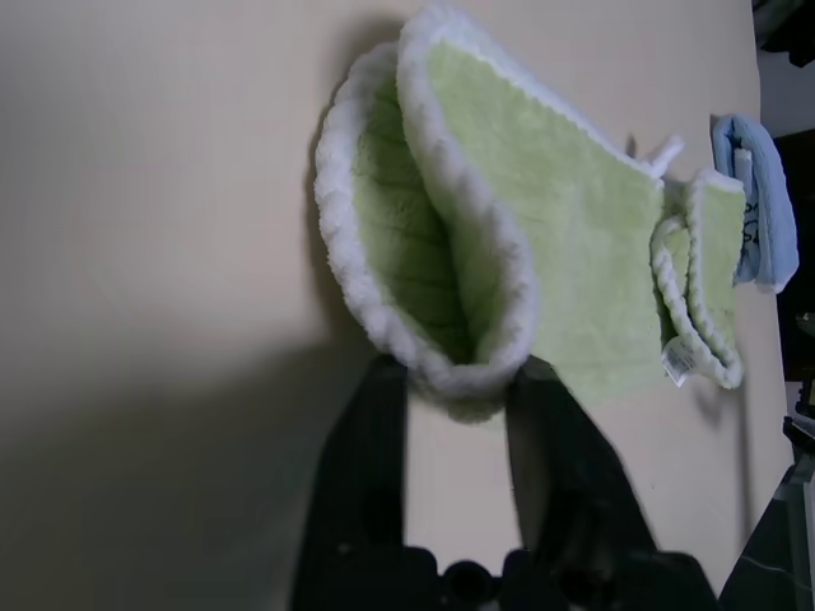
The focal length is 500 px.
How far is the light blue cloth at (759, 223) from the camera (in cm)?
48.0
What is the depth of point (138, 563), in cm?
10.6
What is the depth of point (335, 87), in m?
0.15
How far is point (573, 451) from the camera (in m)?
0.08
